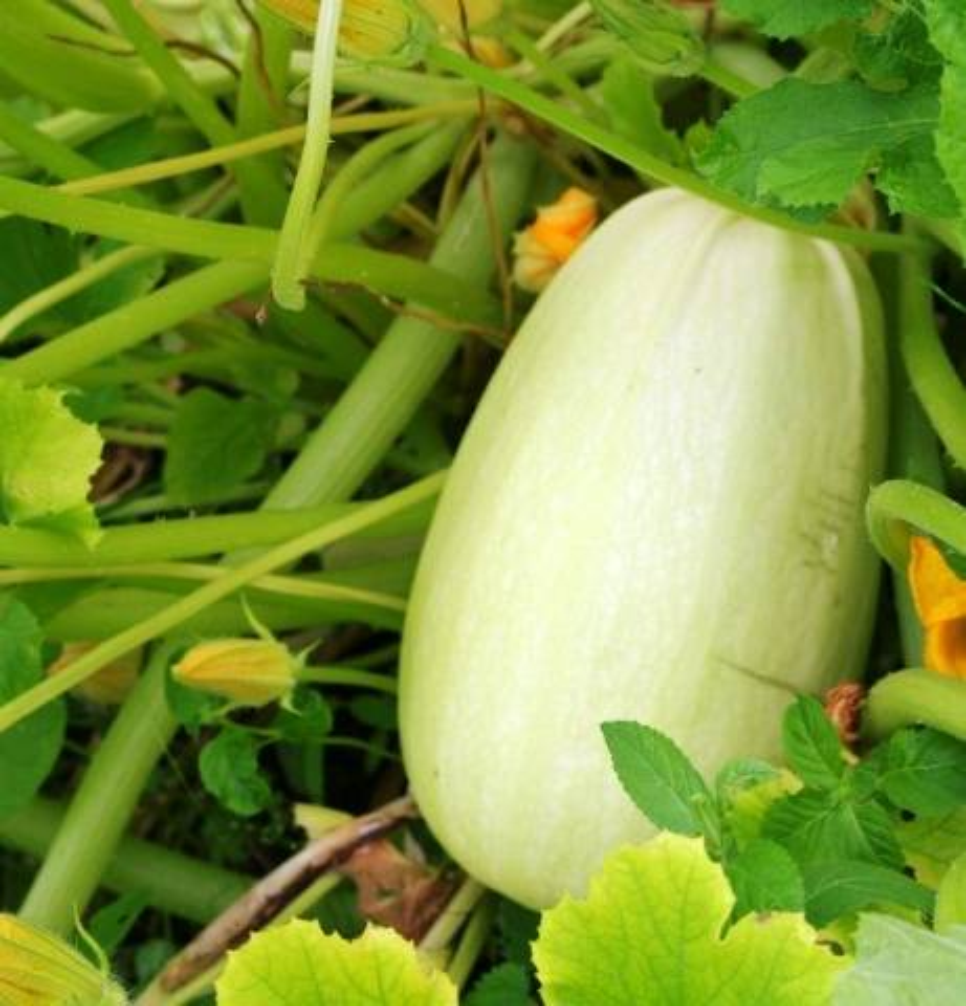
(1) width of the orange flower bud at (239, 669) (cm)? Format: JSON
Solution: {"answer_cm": 2.3}
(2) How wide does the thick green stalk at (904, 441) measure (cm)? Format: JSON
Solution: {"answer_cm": 1.6}
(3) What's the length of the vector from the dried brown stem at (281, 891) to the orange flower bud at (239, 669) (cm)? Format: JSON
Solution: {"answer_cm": 11.7}
